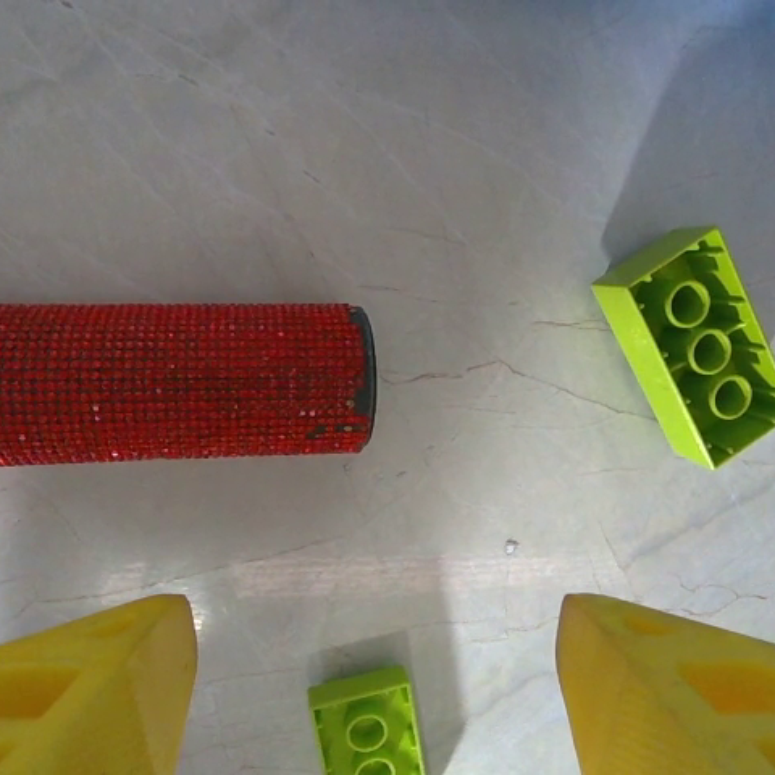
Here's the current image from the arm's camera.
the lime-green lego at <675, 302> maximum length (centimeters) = 6.5
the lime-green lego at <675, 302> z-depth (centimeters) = 18.3
